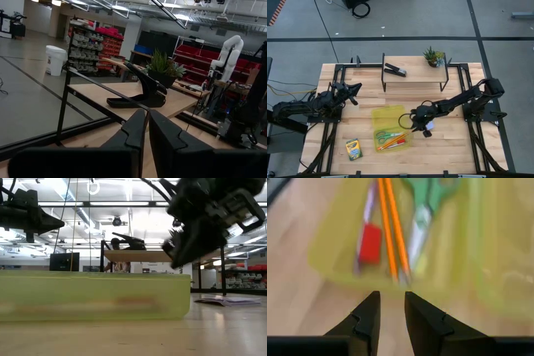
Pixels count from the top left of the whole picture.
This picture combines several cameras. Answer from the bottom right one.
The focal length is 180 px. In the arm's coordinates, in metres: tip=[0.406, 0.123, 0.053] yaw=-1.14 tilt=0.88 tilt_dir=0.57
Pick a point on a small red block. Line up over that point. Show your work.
Small red block: pixel (369, 244)
Spot straight below the gripper: (400, 320)
Gap right in the picture ~ -0.026 m
Gap up in the picture ~ 0.075 m
Picture right, in the arm's axes = (cos(yaw), sin(yaw)) = (cos(-1.14), sin(-1.14)) = (0.418, -0.909)
Picture up, in the arm's axes = (-sin(yaw), cos(yaw)) = (0.909, 0.418)
Move = gap right * picture right + gap up * picture up = -0.026 * (0.418, -0.909) + 0.075 * (0.909, 0.418) = (0.057, 0.055) m
New position = tip + move = (0.406, 0.123) + (0.057, 0.055) = (0.463, 0.178) m
Distance to move = sqrt(0.057**2 + 0.055**2) = 0.079 m
Lined up before the move (within 0.02 m)? 0.079 >= 0.02, so no
